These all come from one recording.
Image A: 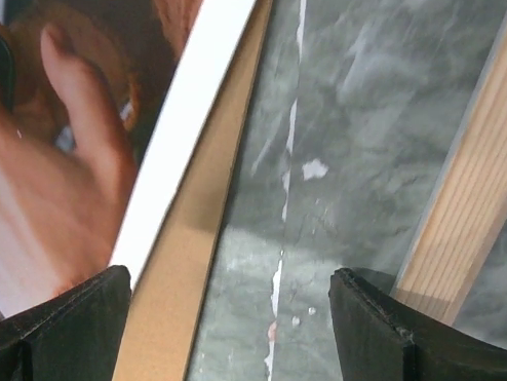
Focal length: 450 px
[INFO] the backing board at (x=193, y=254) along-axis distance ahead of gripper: 0.02 m.
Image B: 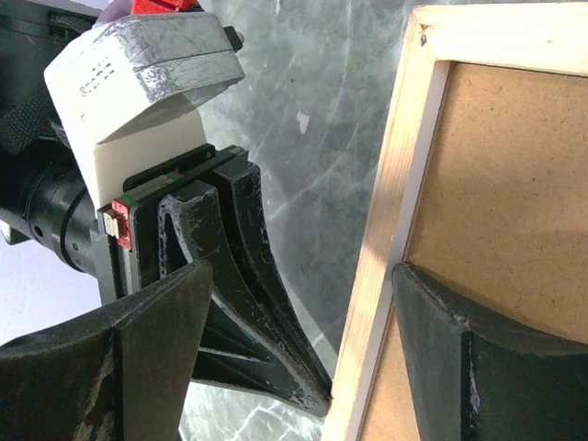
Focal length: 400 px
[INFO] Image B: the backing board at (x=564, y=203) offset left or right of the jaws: Right 0.07 m.
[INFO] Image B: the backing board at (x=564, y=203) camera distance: 0.11 m.
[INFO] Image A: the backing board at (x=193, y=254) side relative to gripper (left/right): Left.
